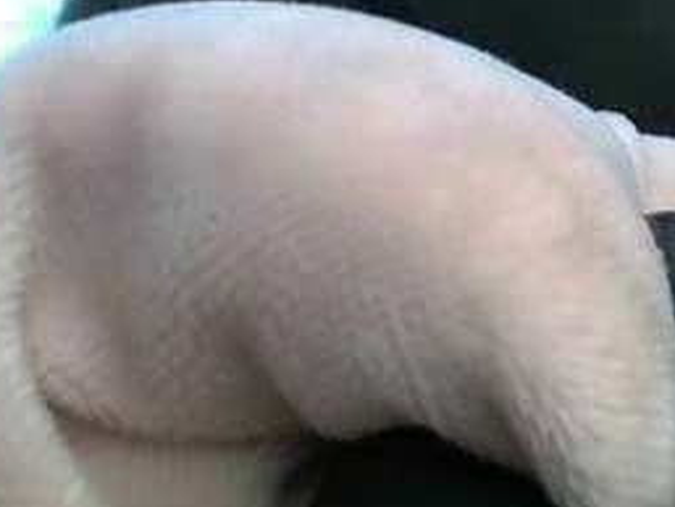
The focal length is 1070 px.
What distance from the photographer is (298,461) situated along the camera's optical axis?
0.226 ft

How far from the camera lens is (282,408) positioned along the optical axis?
0.067 meters

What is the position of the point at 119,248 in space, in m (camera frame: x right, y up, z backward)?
(-0.014, 0.000, -0.068)

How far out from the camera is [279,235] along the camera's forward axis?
2.41 inches

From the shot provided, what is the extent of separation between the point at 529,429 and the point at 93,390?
0.097 ft

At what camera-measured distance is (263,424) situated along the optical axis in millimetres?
68

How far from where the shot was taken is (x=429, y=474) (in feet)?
0.199

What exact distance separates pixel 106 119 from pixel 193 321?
0.014 meters

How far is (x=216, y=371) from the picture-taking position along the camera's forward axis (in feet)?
0.217

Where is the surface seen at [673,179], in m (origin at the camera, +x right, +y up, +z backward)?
(0.033, 0.007, -0.104)

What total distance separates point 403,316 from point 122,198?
2.1 centimetres

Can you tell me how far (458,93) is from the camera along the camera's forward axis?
2.45 inches

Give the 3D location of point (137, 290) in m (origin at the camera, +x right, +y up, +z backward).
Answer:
(-0.012, -0.002, -0.067)

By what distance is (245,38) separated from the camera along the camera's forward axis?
6.7 centimetres

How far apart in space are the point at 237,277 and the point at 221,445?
1.3 centimetres

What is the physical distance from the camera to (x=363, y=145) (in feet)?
0.198
